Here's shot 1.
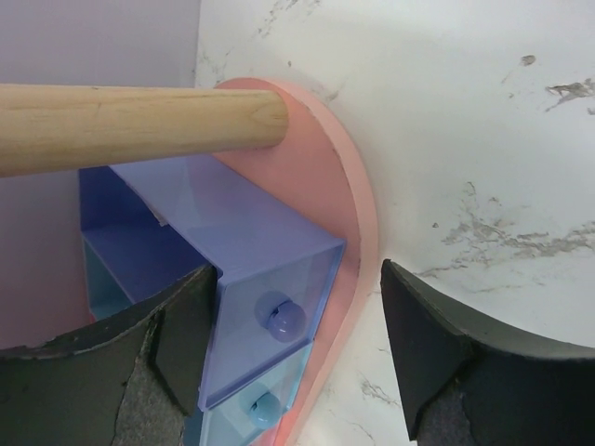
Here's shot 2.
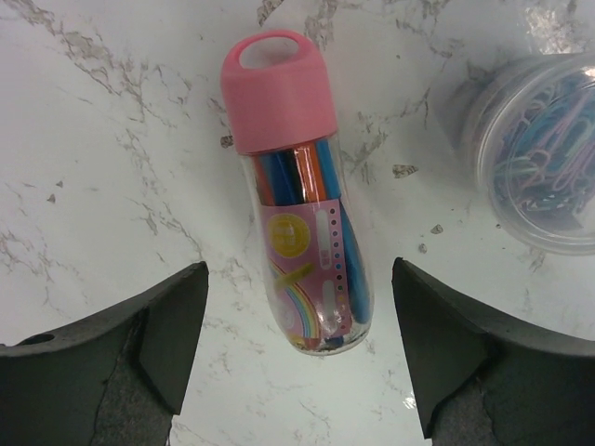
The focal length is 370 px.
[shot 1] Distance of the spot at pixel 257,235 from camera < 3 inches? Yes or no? No.
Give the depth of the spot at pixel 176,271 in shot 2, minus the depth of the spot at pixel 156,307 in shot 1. 4.9 inches.
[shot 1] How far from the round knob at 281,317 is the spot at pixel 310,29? 6.3 inches.
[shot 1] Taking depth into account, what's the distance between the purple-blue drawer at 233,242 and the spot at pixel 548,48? 5.7 inches.
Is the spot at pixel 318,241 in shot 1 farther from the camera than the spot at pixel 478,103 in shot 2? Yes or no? Yes.
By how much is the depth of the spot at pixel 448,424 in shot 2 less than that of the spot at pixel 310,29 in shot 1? 4.5 inches.
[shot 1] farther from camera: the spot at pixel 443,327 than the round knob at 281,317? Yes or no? No.
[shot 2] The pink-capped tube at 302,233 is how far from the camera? 5.7 inches.
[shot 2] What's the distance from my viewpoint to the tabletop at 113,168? 7.9 inches.
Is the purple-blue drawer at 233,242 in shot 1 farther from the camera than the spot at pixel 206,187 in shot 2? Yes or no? No.
